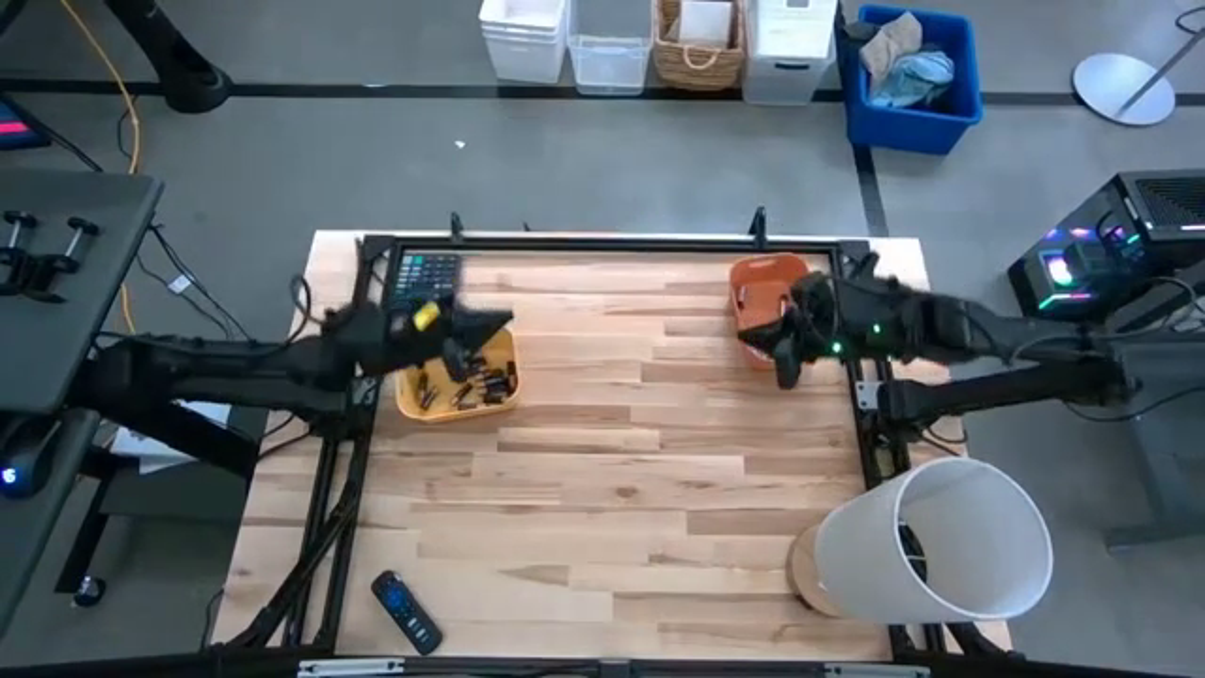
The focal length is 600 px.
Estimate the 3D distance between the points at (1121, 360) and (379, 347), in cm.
86.7
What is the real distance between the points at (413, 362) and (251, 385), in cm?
24.6
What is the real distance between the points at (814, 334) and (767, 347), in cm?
7.1
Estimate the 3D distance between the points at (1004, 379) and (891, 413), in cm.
15.3
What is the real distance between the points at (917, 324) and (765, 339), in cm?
18.6
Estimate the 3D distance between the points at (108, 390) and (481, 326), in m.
0.455
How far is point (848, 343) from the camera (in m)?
0.721
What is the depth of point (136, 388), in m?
0.721
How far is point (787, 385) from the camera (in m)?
0.714
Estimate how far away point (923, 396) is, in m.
0.891
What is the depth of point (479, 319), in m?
0.819
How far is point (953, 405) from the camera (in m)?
0.858
